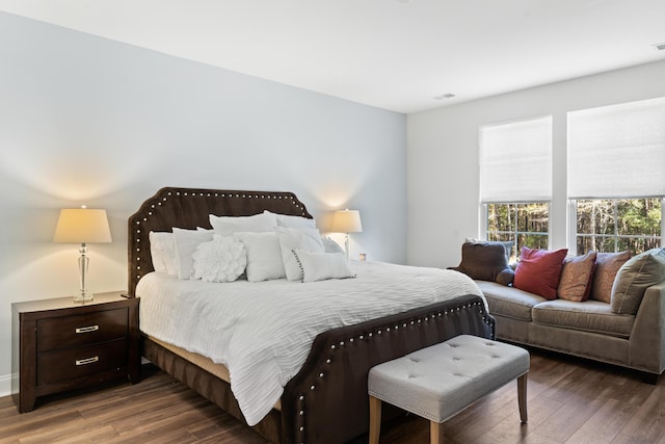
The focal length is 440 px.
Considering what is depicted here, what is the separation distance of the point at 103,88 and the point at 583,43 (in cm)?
390

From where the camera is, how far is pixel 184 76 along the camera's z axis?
3.94 meters

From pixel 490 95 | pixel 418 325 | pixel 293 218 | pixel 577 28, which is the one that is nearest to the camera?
pixel 418 325

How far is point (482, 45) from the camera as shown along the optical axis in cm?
362

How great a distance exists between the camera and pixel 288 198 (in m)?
4.60

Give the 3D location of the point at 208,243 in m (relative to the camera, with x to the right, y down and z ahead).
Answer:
(-0.93, 0.16, 3.27)

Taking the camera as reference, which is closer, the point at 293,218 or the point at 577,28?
the point at 577,28

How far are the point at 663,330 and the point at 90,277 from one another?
4.33m

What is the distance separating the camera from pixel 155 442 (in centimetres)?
240

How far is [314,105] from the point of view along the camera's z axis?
16.4 feet

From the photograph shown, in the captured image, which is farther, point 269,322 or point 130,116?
point 130,116

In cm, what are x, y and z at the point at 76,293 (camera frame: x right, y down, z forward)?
(-197, 55, 337)

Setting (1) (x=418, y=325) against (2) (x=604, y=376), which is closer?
(1) (x=418, y=325)

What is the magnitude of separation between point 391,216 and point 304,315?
12.8ft

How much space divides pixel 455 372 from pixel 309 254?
4.46 feet

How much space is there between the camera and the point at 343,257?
3.33 m

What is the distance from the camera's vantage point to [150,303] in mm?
3195

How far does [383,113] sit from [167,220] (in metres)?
3.26

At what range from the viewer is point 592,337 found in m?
3.50

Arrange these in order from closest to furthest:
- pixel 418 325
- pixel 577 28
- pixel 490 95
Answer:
pixel 418 325 < pixel 577 28 < pixel 490 95

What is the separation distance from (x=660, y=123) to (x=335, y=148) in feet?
10.6

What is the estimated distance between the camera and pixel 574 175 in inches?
181

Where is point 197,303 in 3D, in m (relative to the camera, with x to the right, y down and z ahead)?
(-0.83, 0.50, 2.71)
